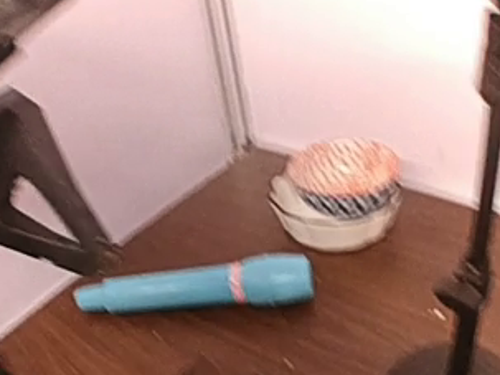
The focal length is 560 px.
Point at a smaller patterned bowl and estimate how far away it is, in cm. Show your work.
Pixel: (334, 167)
Endpoints: (287, 178), (398, 178)
Size in the image = 398 - 287 = 111 px
Real size ≈ 11.6 cm
Distance = focal length × real size / size in the image = 560 × 11.6 / 111 = 58.5 cm
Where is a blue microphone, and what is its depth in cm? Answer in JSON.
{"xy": [271, 280], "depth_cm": 50.1}
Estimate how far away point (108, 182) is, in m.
0.66
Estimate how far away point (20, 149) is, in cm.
20.7
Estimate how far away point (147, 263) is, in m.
0.60
